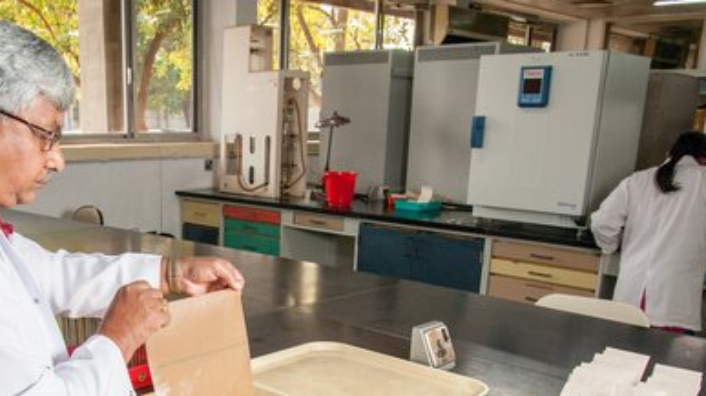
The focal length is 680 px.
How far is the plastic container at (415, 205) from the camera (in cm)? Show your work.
Edge pixels: (394, 205), (442, 207)
Physical size ≈ 29.8 cm
Size in the image = sqrt((442 - 394)^2 + (207 - 205)^2) = 48 px
Depth = focal length * physical size / size in the image = 680 * 29.8 / 48 = 422.2 cm
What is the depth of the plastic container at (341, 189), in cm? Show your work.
Edge pixels: (340, 170), (340, 209)
Physical size ≈ 25.9 cm
Size in the image = 209 - 170 = 39 px
Depth = focal length * physical size / size in the image = 680 * 25.9 / 39 = 451.6 cm
